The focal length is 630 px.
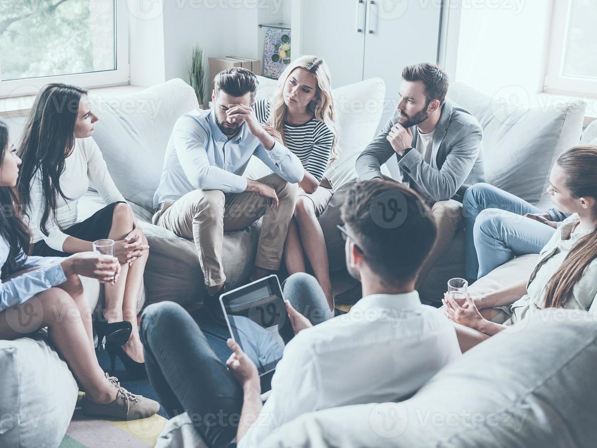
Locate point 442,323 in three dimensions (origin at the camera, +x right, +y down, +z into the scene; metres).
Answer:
(0.27, 0.18, 1.17)

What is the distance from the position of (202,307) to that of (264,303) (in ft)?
3.74

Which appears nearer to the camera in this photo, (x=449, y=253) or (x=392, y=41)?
(x=449, y=253)

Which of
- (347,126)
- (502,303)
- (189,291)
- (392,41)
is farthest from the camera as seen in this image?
(392,41)

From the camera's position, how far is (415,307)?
1159 mm

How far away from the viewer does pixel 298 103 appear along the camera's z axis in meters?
2.82

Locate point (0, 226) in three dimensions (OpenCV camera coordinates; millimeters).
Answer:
(-841, 7, 1784)

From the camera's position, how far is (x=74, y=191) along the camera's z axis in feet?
7.50

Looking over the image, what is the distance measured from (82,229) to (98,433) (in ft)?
2.42

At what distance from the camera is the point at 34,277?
1.71 metres

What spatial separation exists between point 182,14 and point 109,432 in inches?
118

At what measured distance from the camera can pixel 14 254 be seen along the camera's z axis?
1.84m

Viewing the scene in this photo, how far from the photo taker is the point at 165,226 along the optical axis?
2604mm

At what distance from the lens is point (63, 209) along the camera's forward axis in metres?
2.26

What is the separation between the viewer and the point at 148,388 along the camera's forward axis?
83.9 inches

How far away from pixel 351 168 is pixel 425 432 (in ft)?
7.70

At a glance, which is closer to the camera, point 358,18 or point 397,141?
point 397,141

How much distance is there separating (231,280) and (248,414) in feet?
4.44

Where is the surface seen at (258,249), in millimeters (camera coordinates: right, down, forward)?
(-167, 105, 2621)

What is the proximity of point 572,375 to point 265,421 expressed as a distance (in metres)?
0.50

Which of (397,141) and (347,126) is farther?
(347,126)

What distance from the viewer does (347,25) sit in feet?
13.0

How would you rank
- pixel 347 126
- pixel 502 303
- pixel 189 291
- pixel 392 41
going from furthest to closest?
pixel 392 41
pixel 347 126
pixel 189 291
pixel 502 303
